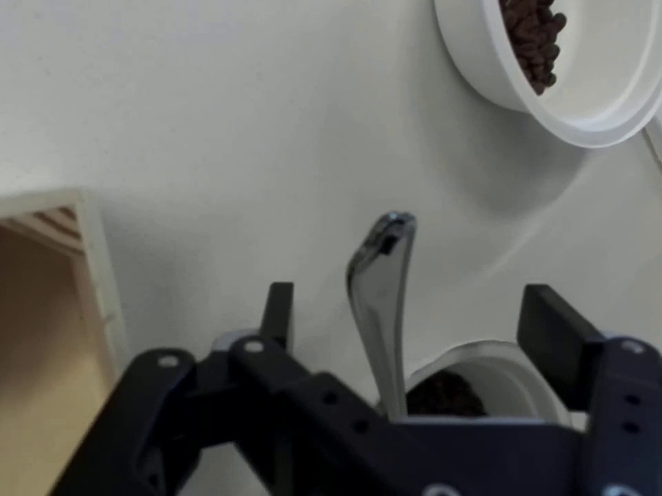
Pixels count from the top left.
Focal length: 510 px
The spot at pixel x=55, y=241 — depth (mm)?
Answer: Roughly 108 mm from the viewpoint.
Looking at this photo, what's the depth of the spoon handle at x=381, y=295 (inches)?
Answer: Roughly 5.5 in.
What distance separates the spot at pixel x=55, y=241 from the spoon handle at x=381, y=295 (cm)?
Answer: It's about 8.2 cm.
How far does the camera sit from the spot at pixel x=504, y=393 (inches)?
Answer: Approximately 9.7 in.
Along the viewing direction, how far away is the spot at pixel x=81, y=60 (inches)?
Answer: Close to 6.3 in.
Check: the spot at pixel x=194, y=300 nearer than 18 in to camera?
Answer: yes
